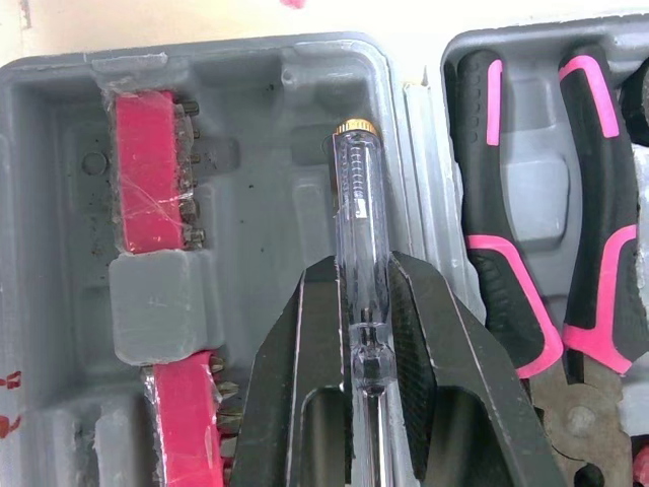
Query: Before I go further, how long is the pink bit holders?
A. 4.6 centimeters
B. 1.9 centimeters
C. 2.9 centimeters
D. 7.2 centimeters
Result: A.
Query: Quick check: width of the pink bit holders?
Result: 1.7 centimeters
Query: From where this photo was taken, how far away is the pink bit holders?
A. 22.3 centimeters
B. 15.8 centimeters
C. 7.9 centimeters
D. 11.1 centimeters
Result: D.
